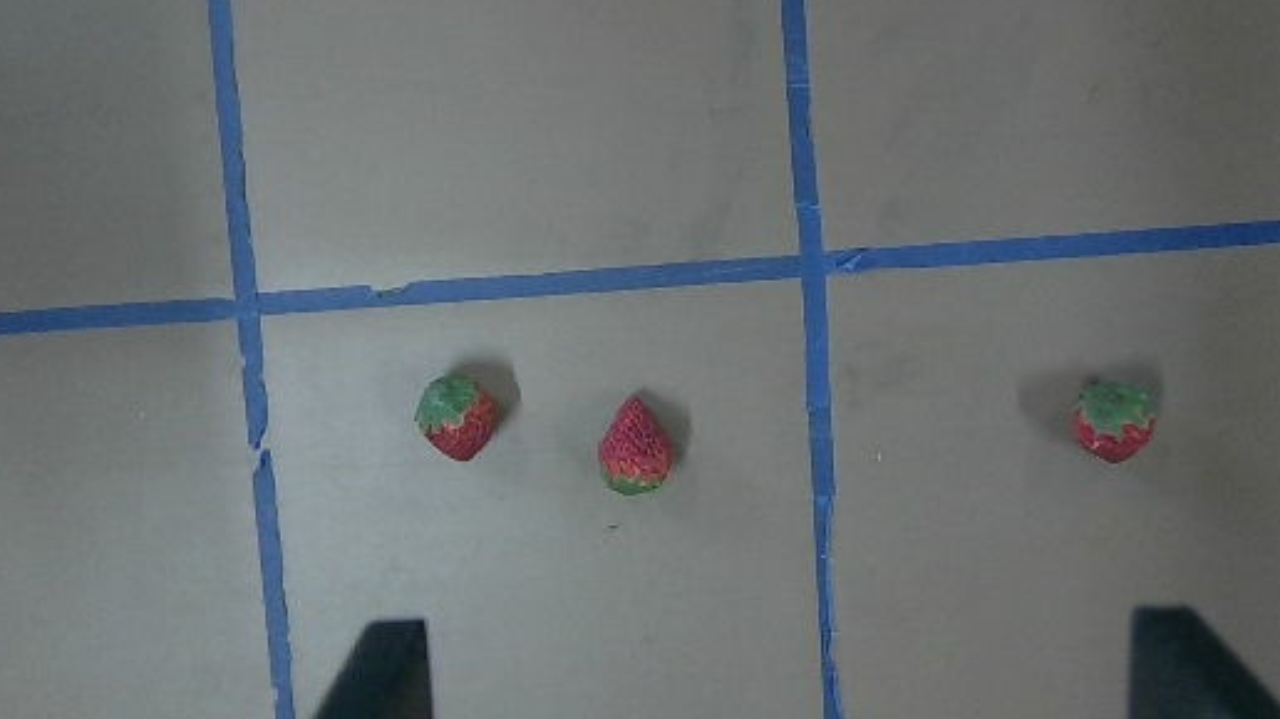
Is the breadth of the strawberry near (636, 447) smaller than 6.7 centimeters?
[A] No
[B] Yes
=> [B]
